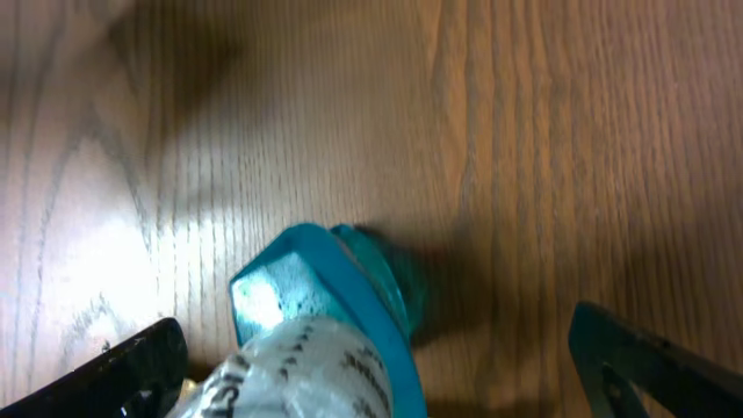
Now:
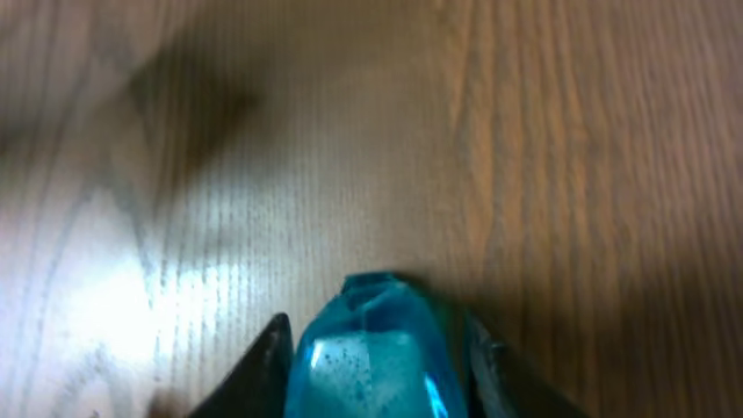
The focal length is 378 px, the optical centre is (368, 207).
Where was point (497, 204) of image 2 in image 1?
[470, 144]
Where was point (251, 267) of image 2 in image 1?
[244, 209]
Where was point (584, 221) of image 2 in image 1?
[547, 156]
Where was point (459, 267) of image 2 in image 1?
[436, 201]
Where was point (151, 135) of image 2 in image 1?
[136, 84]
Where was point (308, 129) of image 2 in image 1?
[292, 76]
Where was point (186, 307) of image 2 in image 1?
[183, 248]
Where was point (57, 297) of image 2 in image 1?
[54, 245]
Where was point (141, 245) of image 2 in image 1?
[134, 192]
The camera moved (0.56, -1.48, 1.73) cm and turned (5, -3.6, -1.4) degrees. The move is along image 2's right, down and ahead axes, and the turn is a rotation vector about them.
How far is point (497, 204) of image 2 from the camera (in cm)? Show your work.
Same point in image 1: (470, 144)
Lens distortion: small
Corrected for the turn = (470, 144) rotated by (-5, 3.6, 1.4) degrees = (496, 179)
Disparity in y = 179 − 204 = -25 px
Pixels from centre = 179 − 207 = -28 px
Depth = (focal length × move down − pixels from centre × move ahead) / disparity = (378 × (-1.48) − (-28) × 1.73) / (-25) = (-559.44 − (-48.44)) / (-25) = -511 / (-25) = 20.4 cm
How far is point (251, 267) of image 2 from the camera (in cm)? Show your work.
Same point in image 1: (244, 209)
Lens distortion: small
Corrected for the turn = (244, 209) rotated by (-5, 3.6, 1.4) degrees = (269, 239)
Disparity in y = 239 − 267 = -28 px
Pixels from centre = 239 − 207 = 32 px
Depth = (focal length × move down − pixels from centre × move ahead) / disparity = (378 × (-1.48) − 32 × 1.73) / (-28) = (-559.44 − 55.36) / (-28) = -614.8 / (-28) = 22.0 cm
